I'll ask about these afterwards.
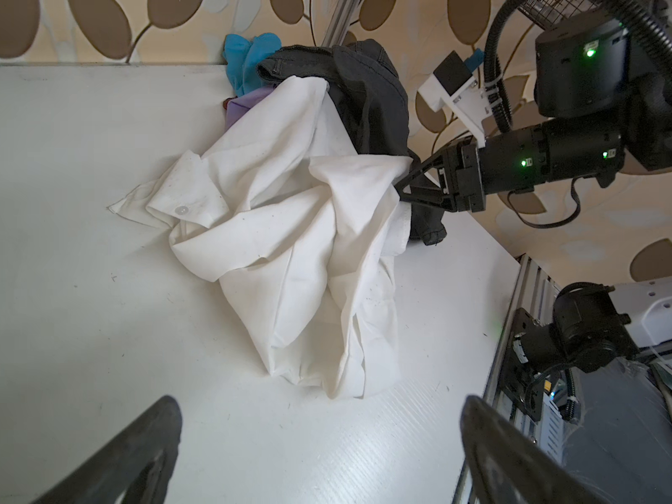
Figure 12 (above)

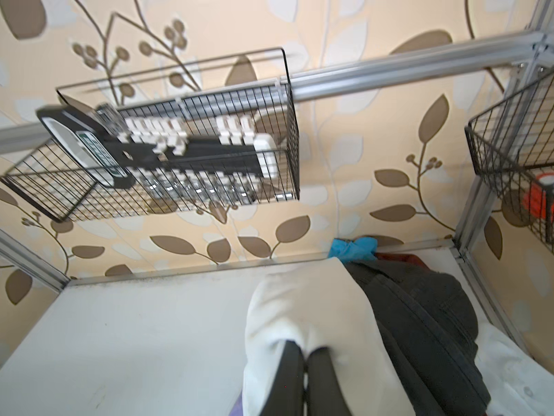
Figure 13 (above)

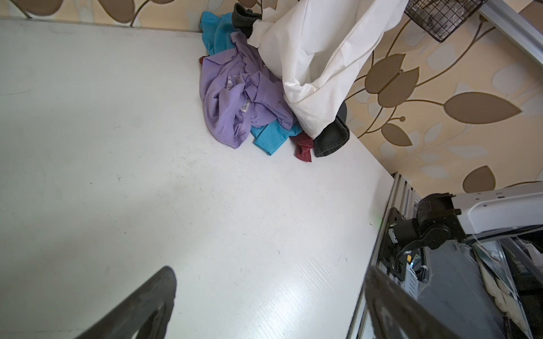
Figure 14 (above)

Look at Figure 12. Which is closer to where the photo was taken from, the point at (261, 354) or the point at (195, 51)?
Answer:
The point at (261, 354)
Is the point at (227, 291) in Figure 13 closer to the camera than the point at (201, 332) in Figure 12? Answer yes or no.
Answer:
No
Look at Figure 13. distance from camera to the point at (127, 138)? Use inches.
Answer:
Approximately 12.6 inches
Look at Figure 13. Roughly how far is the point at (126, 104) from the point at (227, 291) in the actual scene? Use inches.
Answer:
Approximately 16.8 inches
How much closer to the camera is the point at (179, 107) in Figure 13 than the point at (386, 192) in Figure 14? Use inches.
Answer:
7.6 inches
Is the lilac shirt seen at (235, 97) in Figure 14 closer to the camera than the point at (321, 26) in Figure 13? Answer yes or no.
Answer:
No
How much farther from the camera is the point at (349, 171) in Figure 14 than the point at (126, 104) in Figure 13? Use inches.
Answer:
4.9 inches
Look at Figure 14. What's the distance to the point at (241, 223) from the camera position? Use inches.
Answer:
Approximately 12.2 inches
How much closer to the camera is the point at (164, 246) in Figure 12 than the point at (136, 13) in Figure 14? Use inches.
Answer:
4.9 inches
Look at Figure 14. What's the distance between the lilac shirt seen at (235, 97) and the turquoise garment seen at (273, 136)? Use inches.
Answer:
Approximately 4.5 inches
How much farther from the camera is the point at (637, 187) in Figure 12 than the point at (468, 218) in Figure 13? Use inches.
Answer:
3.4 inches
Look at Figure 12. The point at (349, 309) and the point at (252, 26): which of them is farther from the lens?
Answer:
The point at (252, 26)
